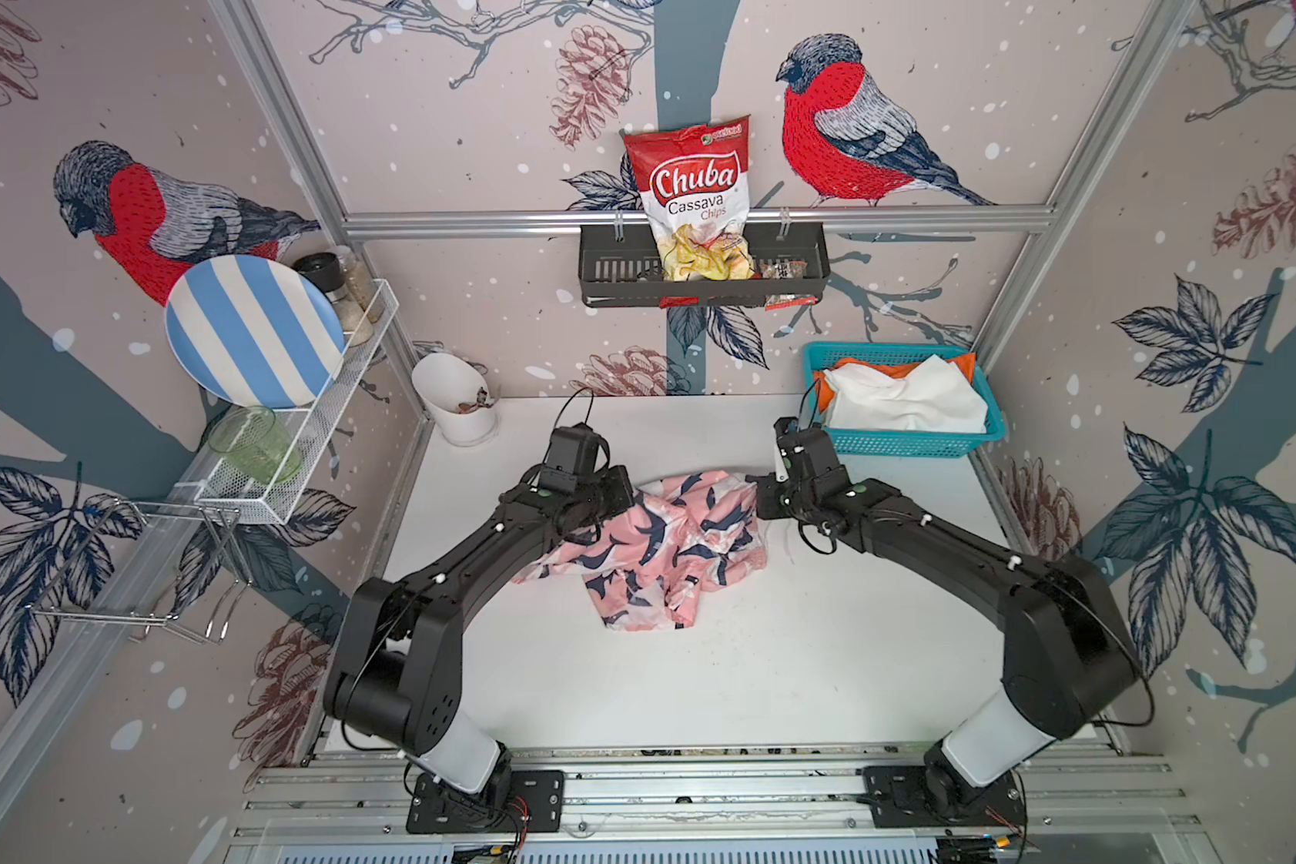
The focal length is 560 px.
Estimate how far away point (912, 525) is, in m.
0.59
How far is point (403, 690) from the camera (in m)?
0.45
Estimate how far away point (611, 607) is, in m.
0.91
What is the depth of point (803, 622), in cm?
94.4
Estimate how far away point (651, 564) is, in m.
0.94
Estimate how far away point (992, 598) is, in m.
0.49
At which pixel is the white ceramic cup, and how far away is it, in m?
(456, 393), 1.098 m
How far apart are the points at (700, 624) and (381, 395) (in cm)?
76.4
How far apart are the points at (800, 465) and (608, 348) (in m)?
0.61
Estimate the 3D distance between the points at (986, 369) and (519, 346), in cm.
98.4
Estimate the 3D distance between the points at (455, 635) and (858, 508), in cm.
43.5
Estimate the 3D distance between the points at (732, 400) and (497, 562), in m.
0.81
